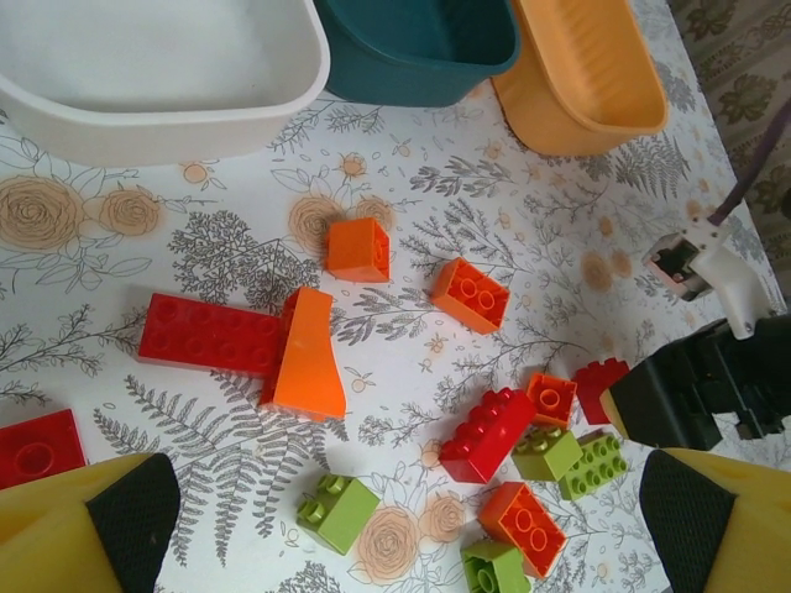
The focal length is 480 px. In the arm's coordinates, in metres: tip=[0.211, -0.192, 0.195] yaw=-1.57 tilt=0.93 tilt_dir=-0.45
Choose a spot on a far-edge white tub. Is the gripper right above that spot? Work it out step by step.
Far-edge white tub: pixel (162, 124)
Going straight down, the gripper lands at: (227, 473)
Error right in the picture ~ -0.056 m
Error up in the picture ~ 0.144 m
Picture right, in the arm's axes = (cos(yaw), sin(yaw)) = (cos(-1.57), sin(-1.57)) = (0.001, -1.000)
Picture up, in the arm's axes = (-sin(yaw), cos(yaw)) = (1.000, 0.001)
Move = error right * picture right + error up * picture up = -0.056 * (0.001, -1.000) + 0.144 * (1.000, 0.001) = (0.144, 0.056) m
Goal = tip + move = (0.211, -0.192) + (0.144, 0.056) = (0.355, -0.136) m
Length of the move = sqrt(0.144**2 + 0.056**2) = 0.155 m
Lined up (within 0.02 m)? 0.155 >= 0.02, so no
